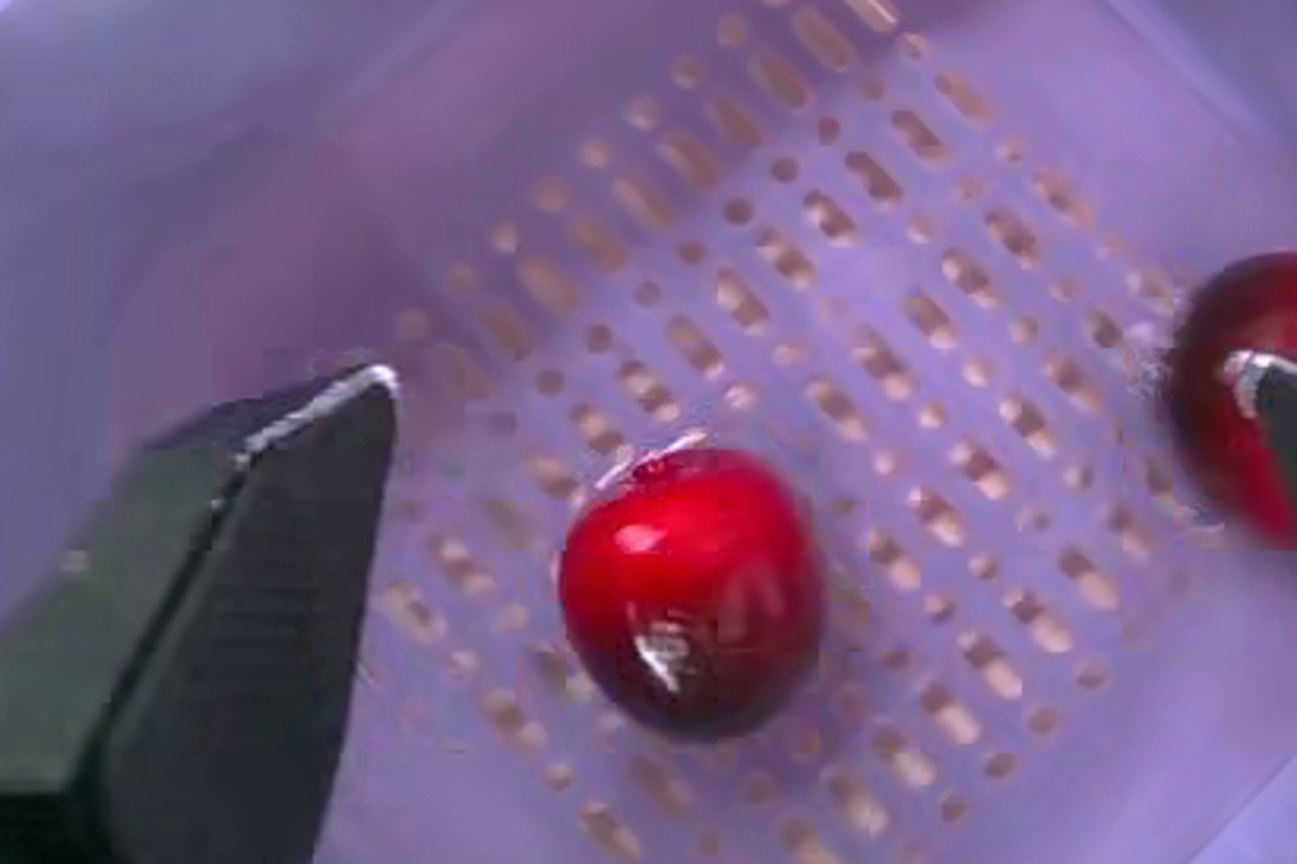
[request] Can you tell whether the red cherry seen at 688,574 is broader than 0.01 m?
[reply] Yes.
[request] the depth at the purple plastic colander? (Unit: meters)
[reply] 0.155 m.
